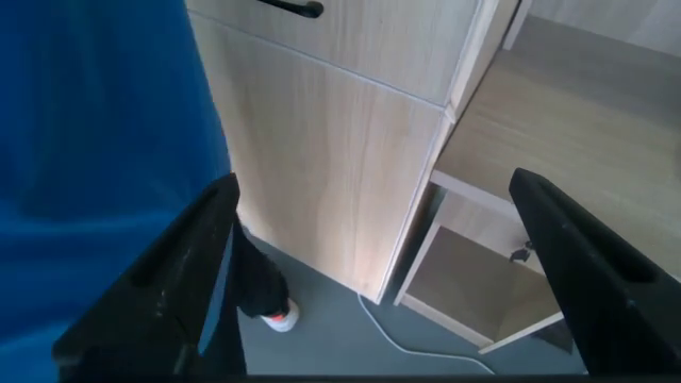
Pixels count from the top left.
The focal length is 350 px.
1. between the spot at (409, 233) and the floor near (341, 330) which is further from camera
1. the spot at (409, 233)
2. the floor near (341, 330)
2. the floor near (341, 330)
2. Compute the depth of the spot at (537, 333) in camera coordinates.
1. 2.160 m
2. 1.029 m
2. 1.029 m
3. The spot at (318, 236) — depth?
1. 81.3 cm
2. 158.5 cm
1. 81.3 cm
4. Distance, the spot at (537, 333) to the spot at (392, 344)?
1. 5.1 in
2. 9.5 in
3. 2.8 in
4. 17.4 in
4. 17.4 in
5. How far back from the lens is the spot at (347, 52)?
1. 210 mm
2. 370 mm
2. 370 mm
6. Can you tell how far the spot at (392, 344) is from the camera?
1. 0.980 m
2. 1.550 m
1. 0.980 m
